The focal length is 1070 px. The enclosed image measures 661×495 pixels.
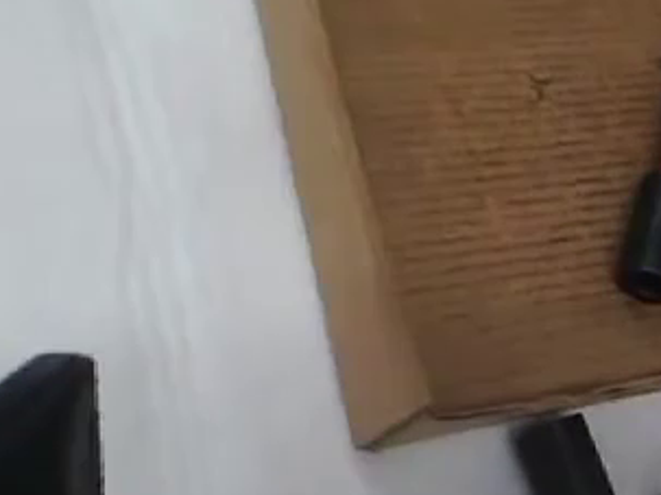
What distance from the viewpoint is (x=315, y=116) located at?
0.836ft

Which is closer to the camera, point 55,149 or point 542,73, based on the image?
point 55,149

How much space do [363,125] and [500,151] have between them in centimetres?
4.1

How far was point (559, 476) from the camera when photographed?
0.846 ft

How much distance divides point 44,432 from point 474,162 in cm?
20.7

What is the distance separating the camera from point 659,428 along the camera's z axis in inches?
11.24

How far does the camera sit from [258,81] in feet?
0.94

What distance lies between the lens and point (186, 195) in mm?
270

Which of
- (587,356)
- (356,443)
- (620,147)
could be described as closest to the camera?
(356,443)

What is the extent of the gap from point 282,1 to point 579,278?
0.11 metres

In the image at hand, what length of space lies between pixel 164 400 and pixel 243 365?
20mm

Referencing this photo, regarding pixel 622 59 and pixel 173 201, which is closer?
pixel 173 201

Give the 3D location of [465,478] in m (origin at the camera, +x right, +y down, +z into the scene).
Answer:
(0.033, 0.056, 0.266)

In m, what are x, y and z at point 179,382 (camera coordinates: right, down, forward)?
(-0.034, 0.031, 0.254)

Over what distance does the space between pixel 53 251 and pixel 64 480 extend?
0.498 ft

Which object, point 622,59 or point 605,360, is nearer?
point 605,360

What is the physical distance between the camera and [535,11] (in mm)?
322

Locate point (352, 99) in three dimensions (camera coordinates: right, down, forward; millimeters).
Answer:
(6, -41, 292)

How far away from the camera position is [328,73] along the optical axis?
0.810 ft

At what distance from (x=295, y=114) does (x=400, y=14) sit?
58 millimetres

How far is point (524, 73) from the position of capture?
31.3 cm

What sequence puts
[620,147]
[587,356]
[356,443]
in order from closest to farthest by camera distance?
[356,443] → [587,356] → [620,147]

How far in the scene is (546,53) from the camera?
0.32 meters
